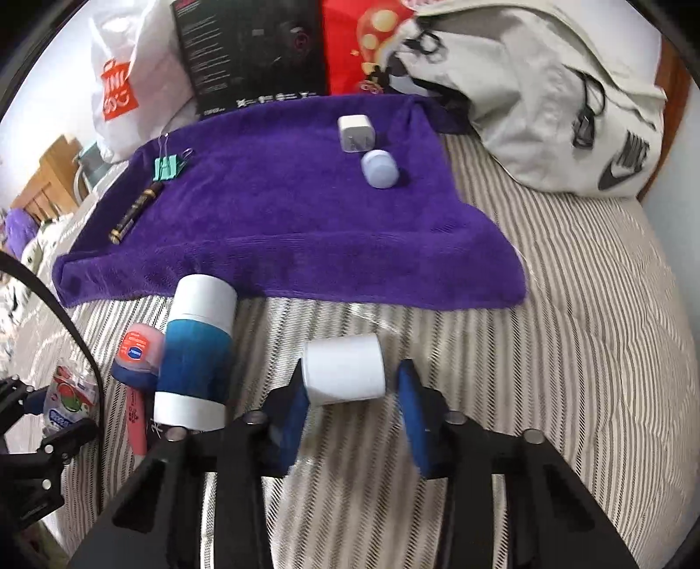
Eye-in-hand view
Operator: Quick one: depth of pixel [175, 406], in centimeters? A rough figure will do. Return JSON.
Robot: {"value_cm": 9}
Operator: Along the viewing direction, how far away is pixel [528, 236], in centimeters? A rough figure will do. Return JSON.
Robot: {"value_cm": 17}
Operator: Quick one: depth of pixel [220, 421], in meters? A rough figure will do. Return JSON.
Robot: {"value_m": 0.10}
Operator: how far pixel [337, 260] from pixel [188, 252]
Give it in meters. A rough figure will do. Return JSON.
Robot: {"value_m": 0.08}
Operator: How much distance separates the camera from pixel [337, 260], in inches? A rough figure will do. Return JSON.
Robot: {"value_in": 5}
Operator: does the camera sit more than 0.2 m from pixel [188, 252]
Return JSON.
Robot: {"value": false}
